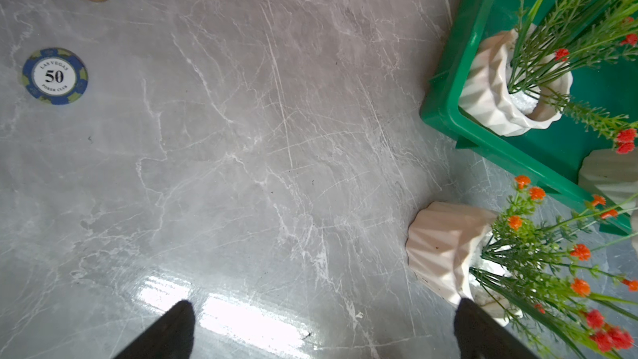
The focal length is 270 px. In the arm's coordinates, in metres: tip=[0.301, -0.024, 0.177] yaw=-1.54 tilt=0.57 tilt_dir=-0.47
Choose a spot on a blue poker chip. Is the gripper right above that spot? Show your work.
Blue poker chip: pixel (53, 68)
Going straight down, the gripper lands at: (276, 225)
Offset right in the picture ≈ -0.167 m
Offset up in the picture ≈ 0.122 m
Picture right, in the arm's axes = (cos(yaw), sin(yaw)) = (cos(-1.54), sin(-1.54)) = (0.031, -1.000)
Picture up, in the arm's axes = (-sin(yaw), cos(yaw)) = (1.000, 0.031)
Move = offset right × picture right + offset up × picture up = -0.167 × (0.031, -1.000) + 0.122 × (1.000, 0.031) = (0.117, 0.171) m
New position = tip + move = (0.301, -0.024) + (0.117, 0.171) = (0.418, 0.147) m
Length of the move = √(0.117² + 0.171²) = 0.207 m
Lined up (within 0.02 m)? 0.207 ≥ 0.02, so no
